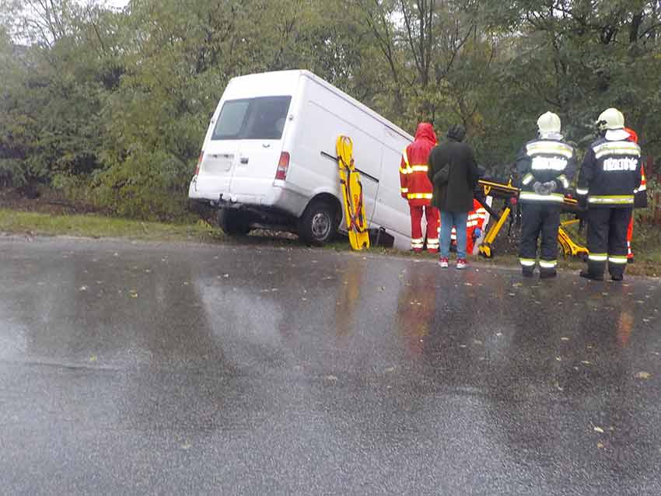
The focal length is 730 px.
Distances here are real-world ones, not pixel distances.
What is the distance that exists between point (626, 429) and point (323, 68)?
17.0 metres

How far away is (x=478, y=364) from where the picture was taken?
5.16 m

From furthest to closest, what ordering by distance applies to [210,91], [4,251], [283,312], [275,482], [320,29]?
[320,29] > [210,91] > [4,251] > [283,312] > [275,482]

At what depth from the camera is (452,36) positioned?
17188mm

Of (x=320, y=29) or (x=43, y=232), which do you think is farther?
(x=320, y=29)

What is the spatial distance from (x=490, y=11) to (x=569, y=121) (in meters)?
2.60

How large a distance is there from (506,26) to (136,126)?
25.6ft

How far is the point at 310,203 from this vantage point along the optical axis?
439 inches

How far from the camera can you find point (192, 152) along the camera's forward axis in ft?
52.3

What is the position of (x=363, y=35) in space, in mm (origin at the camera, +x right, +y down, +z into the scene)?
(861, -5542, 19109)

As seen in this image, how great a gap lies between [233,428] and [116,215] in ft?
42.7

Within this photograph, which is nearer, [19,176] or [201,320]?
[201,320]

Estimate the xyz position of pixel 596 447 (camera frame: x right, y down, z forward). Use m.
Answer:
(1.38, 1.03, 3.80)

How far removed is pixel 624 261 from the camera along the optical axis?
888 cm

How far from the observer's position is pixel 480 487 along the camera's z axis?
131 inches

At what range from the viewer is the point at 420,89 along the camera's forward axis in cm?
1673

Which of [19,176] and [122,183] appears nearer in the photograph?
[122,183]

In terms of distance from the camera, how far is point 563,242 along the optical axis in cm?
1152

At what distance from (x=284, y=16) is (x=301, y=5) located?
0.69m

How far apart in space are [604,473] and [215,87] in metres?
13.4

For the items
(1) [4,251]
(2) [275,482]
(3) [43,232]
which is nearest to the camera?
(2) [275,482]

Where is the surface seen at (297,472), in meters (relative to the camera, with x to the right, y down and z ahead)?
(-0.15, 1.04, 3.41)

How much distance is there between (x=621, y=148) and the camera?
28.0 feet
